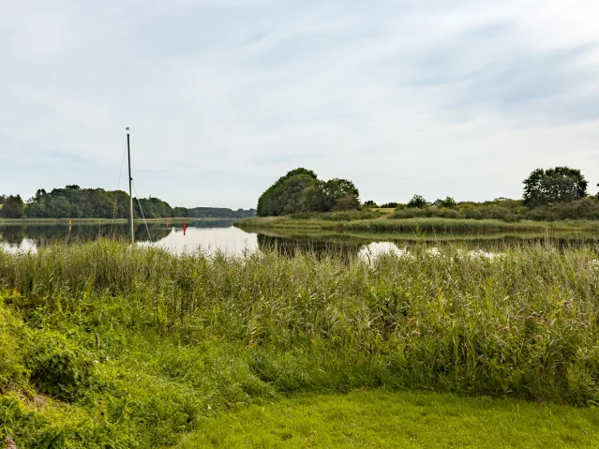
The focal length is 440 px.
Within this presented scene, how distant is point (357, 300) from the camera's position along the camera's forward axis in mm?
8457

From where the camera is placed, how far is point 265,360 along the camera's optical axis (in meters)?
6.22

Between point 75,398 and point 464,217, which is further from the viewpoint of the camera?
point 464,217

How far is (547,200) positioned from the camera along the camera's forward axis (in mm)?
52148

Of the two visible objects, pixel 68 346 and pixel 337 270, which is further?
pixel 337 270

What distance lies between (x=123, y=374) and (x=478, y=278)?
7763 millimetres

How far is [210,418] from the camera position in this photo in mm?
4633

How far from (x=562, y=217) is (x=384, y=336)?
46.9m

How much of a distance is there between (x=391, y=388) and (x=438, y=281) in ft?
11.9

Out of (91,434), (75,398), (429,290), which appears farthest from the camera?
(429,290)

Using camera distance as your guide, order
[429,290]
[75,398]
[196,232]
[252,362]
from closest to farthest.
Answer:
[75,398], [252,362], [429,290], [196,232]

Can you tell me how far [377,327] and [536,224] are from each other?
40417mm

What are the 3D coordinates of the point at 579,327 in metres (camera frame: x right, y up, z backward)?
(3.74, -1.38, -6.25)

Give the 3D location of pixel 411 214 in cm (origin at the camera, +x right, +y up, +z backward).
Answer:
(1335, 125, -5445)

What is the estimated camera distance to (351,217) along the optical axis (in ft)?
190

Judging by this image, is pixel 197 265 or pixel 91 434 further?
pixel 197 265

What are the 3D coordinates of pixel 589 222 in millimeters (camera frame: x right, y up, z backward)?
(25926, 177, -41876)

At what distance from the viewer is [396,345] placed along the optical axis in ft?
21.4

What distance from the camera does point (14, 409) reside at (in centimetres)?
352

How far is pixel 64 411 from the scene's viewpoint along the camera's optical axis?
3902 mm

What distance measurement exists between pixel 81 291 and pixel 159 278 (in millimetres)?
1684

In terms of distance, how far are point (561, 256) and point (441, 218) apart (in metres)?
37.2

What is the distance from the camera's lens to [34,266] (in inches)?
391
